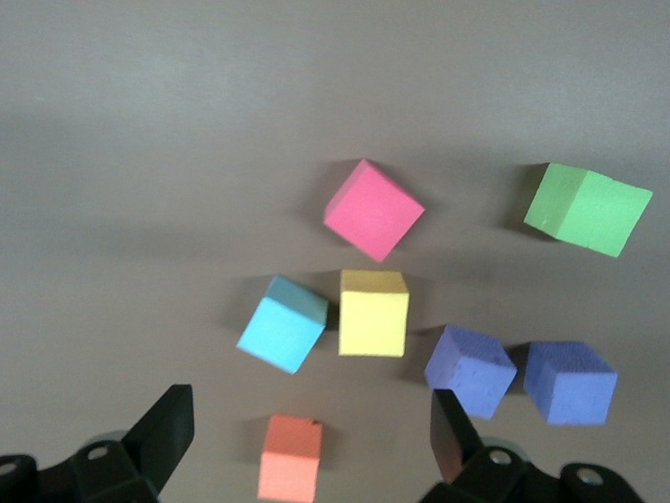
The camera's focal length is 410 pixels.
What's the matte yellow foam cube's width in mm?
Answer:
60 millimeters.
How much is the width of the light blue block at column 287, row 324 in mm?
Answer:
62 millimeters.
